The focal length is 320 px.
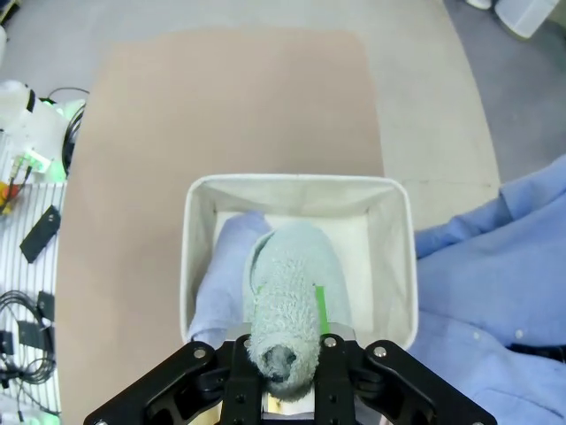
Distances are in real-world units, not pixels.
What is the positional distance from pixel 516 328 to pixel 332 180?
1.025 feet

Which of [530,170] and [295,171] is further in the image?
[530,170]

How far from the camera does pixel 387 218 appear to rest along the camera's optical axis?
1.479ft

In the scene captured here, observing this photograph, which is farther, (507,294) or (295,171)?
(295,171)

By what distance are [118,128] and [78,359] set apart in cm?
43.7

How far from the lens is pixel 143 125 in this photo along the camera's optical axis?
0.553 meters

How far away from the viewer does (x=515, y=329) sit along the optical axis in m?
0.319

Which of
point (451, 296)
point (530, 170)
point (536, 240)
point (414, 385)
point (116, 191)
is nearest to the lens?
point (414, 385)

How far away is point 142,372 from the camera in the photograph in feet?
1.489

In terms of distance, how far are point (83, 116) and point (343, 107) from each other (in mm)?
530

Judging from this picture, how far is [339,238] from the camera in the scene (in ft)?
1.674

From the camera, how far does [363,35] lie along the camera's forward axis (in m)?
1.690

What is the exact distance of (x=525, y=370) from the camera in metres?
0.274

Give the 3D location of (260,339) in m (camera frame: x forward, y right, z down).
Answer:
(0.096, -0.007, 0.038)

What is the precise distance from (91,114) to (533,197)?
2.673 feet

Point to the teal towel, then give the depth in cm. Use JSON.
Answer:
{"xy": [288, 305], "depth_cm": 11.0}

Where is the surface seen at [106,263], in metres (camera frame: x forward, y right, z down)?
(0.492, -0.304, 0.076)

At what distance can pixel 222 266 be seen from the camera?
38.8 cm
